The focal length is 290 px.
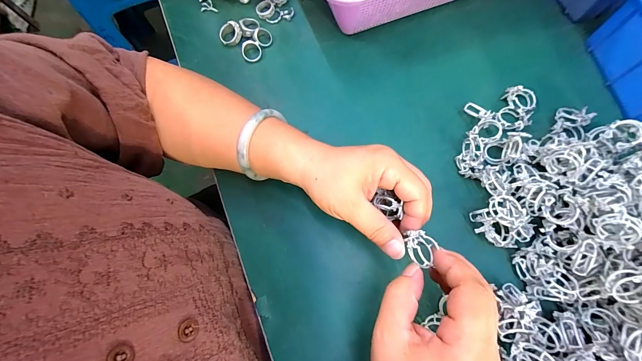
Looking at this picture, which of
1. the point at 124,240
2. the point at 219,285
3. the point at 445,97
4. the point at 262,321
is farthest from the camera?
the point at 445,97

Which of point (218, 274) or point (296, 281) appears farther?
point (296, 281)

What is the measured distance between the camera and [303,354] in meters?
0.260

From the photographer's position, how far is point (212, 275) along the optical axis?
0.709ft

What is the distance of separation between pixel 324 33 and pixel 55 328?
14.46 inches

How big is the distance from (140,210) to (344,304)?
0.192 meters

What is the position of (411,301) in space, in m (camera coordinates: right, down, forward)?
(0.061, 0.081, 0.192)

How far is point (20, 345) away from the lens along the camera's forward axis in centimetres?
12.6

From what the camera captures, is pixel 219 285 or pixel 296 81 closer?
pixel 219 285

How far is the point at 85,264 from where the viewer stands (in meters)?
0.155

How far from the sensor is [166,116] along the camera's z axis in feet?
0.847

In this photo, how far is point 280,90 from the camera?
34.2 cm

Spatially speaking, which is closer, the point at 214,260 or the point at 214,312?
the point at 214,312

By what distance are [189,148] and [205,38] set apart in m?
0.182

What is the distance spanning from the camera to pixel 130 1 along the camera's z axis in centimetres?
79.8

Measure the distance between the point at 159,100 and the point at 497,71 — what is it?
371 millimetres

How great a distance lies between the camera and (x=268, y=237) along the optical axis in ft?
0.954

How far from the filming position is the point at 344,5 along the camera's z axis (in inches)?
10.98

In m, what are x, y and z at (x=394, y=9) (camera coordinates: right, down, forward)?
(0.083, -0.195, 0.326)

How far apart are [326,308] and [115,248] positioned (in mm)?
183

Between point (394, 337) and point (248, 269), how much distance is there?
157 millimetres

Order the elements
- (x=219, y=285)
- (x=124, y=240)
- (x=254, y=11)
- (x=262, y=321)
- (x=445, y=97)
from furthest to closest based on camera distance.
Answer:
(x=254, y=11) → (x=445, y=97) → (x=262, y=321) → (x=219, y=285) → (x=124, y=240)

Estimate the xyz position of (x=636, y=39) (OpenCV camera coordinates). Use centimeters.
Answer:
(31.8, -14.2, 28.8)
